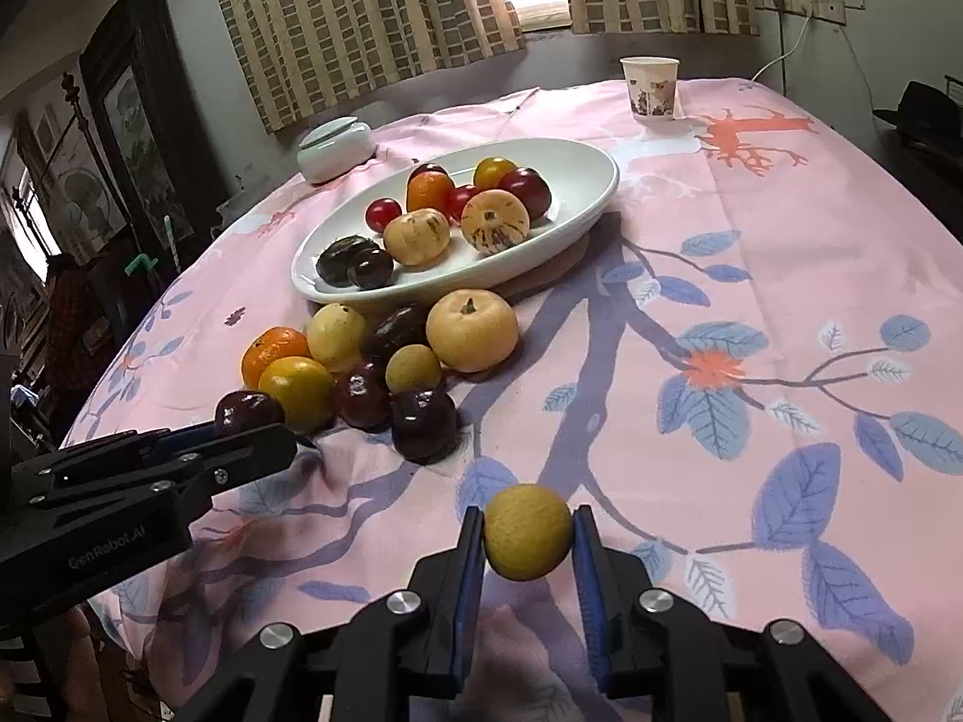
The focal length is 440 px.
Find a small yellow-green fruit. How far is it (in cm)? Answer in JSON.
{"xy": [527, 533], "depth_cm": 10.7}
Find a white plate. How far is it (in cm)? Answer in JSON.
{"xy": [581, 176], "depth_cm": 30.7}
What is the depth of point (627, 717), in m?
0.090
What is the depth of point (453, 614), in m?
0.076
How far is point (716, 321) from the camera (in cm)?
19.5
